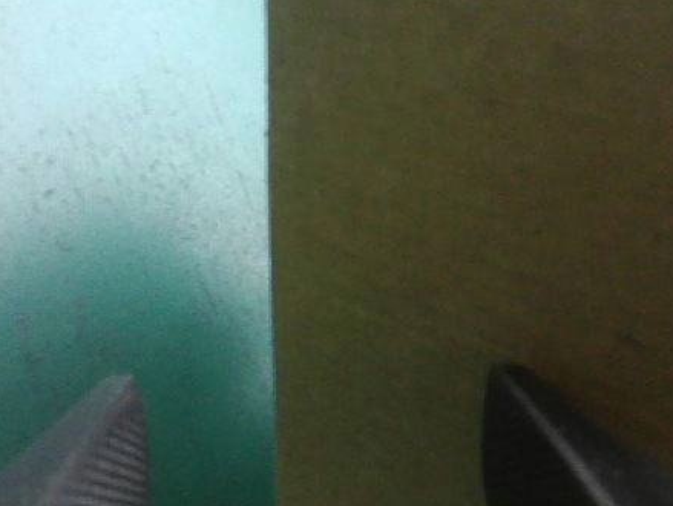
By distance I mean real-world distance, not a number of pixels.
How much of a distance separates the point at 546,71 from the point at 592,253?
2.6 cm

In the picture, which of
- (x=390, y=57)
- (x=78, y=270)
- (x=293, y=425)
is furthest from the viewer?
(x=78, y=270)

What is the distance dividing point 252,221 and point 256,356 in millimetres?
77

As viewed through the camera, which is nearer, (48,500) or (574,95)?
(48,500)

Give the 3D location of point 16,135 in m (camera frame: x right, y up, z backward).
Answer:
(-0.147, 0.054, -0.343)

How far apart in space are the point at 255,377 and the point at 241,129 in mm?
146

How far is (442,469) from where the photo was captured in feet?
0.468

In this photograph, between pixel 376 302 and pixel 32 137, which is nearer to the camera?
pixel 376 302

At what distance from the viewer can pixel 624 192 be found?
10.3cm

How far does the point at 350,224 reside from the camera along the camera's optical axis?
143 mm

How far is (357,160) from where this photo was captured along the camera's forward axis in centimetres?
13.8

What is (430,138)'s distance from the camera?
0.124 m

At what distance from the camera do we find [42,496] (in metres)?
0.082

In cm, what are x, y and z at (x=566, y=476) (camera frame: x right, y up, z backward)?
(2.6, -2.5, -8.9)

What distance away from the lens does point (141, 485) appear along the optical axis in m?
0.114

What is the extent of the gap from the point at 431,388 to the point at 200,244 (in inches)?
10.82

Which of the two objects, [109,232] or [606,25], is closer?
[606,25]

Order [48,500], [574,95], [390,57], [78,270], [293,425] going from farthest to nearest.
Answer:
[78,270] > [293,425] > [390,57] > [574,95] > [48,500]

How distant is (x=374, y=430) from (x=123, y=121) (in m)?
0.279

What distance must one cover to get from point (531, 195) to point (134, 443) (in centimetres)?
6.8

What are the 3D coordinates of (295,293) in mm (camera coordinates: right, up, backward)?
(-9, -9, -162)

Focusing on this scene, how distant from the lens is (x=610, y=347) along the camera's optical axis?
4.32 inches

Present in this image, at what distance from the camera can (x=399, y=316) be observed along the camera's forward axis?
0.140 meters
